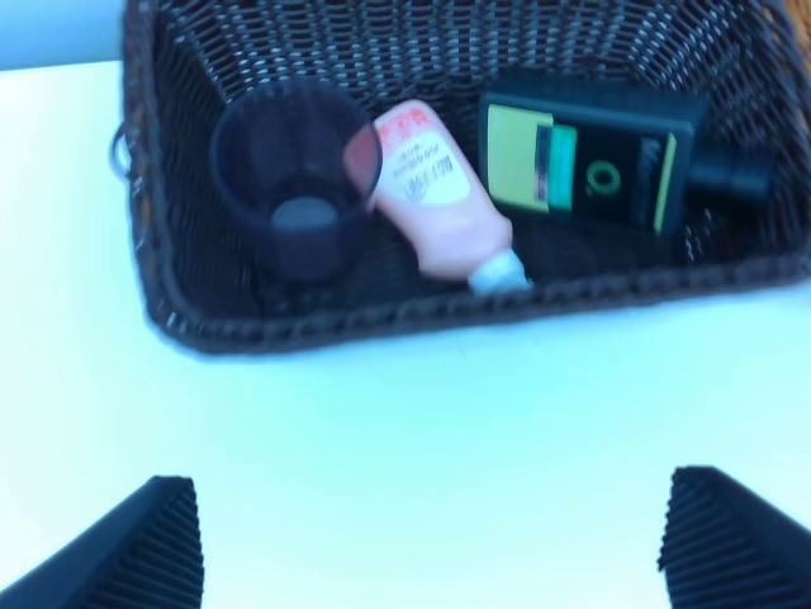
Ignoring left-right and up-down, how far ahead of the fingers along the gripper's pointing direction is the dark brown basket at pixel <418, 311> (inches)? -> 7.1
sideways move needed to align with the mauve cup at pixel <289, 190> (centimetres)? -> 6.6 to the left
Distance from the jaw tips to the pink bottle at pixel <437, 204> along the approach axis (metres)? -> 0.257
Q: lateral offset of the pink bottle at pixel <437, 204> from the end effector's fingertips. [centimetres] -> 1.1 to the right
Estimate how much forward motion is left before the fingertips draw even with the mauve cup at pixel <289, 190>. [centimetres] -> 29.5
